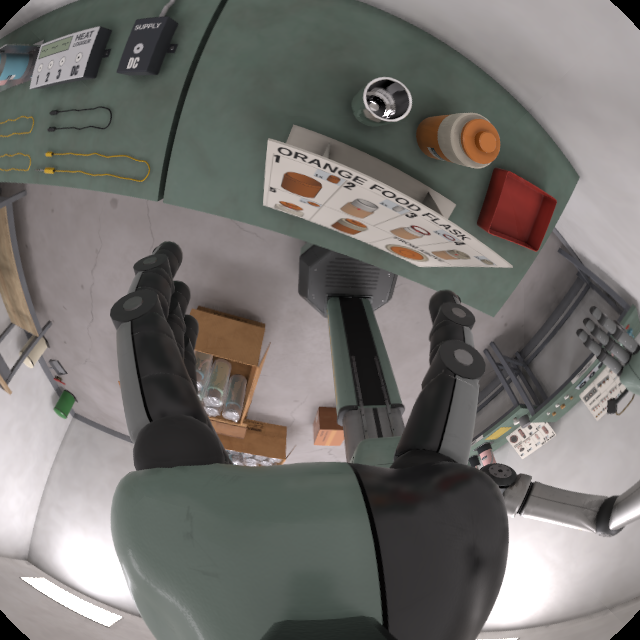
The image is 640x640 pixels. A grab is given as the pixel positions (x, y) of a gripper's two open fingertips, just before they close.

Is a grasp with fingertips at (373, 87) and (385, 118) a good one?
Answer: No

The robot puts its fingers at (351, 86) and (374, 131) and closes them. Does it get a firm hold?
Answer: No

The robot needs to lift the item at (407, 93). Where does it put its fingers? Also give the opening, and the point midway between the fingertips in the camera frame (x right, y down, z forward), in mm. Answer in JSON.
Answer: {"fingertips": [[355, 92], [379, 126]], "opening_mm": 90, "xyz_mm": [98, -429, 403]}

